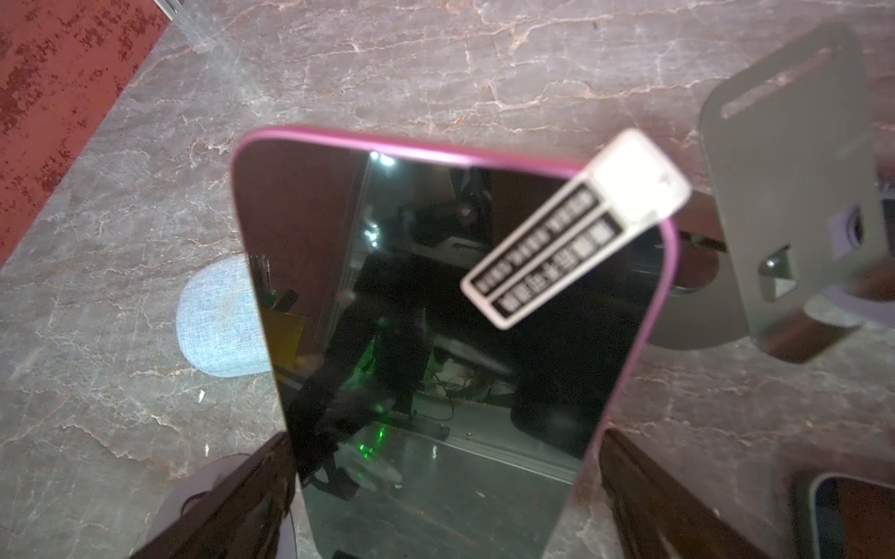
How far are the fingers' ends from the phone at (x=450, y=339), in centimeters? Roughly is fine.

About 6 cm

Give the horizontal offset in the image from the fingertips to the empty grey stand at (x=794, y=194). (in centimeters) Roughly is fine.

Right: 11 cm

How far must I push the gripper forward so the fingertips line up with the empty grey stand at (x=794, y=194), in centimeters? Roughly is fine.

About 4 cm

